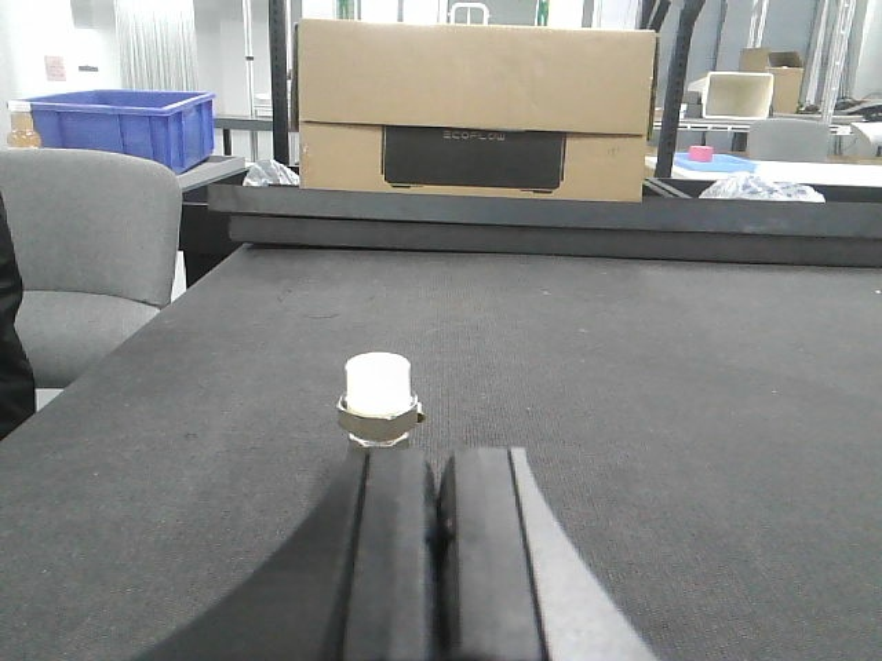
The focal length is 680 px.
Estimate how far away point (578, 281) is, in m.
0.816
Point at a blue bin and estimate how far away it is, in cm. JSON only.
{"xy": [120, 123], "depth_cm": 147.7}
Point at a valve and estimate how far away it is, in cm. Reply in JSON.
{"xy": [376, 401], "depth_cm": 34.6}
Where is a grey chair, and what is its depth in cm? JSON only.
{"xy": [76, 254], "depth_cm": 122.6}
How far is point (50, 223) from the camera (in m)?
1.219
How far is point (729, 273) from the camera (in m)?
0.876
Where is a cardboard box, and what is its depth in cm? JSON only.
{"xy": [477, 106], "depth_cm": 92.3}
